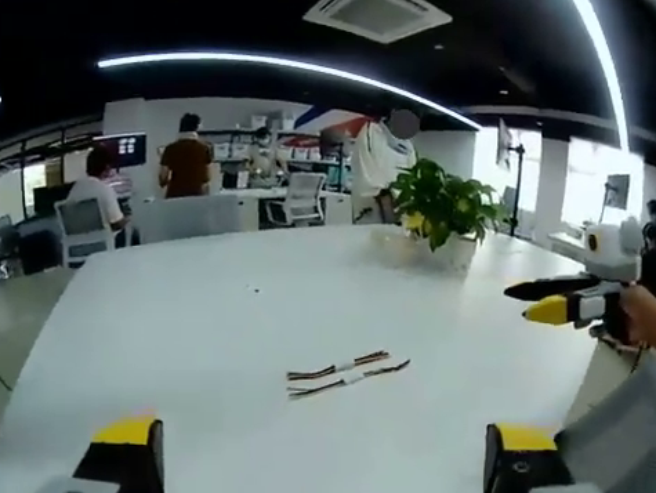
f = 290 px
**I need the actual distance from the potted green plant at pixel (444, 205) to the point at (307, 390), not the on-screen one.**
about 653 millimeters

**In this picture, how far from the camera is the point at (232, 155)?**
about 5311 millimeters

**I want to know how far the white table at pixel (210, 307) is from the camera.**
about 532 millimeters

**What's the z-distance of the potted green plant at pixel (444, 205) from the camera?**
about 788 millimeters

